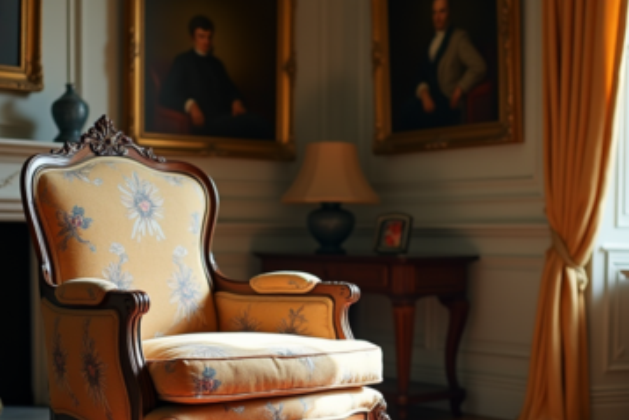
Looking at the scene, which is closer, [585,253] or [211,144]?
[585,253]

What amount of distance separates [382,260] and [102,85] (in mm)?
1528

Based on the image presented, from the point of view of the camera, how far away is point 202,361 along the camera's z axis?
2588 millimetres

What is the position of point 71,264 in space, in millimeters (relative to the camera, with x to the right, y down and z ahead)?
(-714, 161, 3068)

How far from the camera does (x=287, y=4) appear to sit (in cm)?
535

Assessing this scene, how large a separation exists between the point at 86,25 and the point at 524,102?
201 centimetres

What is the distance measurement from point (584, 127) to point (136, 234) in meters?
1.93

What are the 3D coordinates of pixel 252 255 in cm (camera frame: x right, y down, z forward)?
(-32, 23, 526)

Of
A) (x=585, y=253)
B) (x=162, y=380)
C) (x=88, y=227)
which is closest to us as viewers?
(x=162, y=380)

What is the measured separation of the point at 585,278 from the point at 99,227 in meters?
2.07

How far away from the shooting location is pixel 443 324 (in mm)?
4947

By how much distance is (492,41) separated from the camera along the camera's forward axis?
4707 millimetres

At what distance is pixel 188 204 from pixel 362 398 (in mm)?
919

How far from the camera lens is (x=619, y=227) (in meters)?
4.29

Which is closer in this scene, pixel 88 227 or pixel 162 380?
pixel 162 380

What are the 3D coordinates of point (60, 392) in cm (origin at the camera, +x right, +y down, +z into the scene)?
(-72, 52, 296)

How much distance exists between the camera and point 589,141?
412 centimetres

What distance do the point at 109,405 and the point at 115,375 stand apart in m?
0.09

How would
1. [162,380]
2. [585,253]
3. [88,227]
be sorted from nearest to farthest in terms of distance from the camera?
[162,380], [88,227], [585,253]

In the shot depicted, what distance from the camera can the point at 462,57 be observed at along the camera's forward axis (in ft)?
15.9

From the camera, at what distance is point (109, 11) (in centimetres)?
486

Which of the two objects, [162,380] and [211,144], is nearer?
[162,380]

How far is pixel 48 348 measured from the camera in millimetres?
3011
